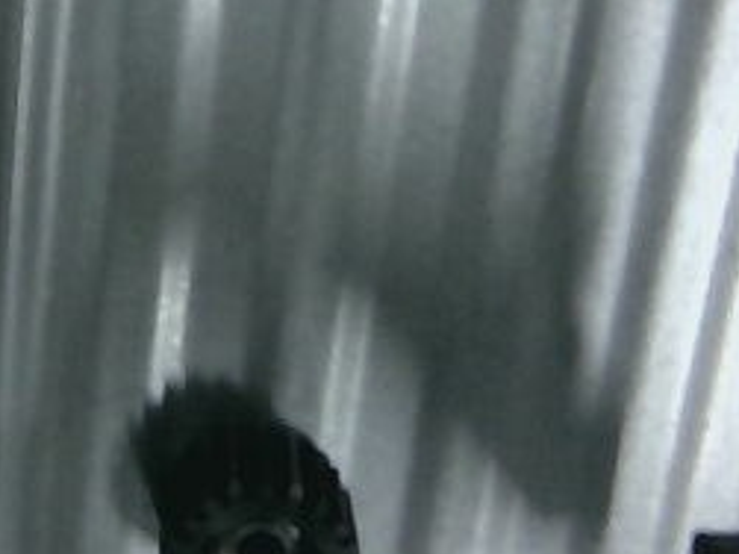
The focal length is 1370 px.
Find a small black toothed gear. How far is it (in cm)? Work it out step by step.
Position in the image: (257, 540)
Edges: (159, 533), (346, 493)
Span in the image = √((346 − 159)² + (533 − 493)²) = 191 px
Physical span ≈ 2.2 cm
Depth = focal length × physical span ÷ span in the image = 1370 × 2.2 ÷ 191 = 15.8 cm
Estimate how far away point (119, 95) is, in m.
0.150
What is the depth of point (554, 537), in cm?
16.8
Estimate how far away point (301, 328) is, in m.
0.159
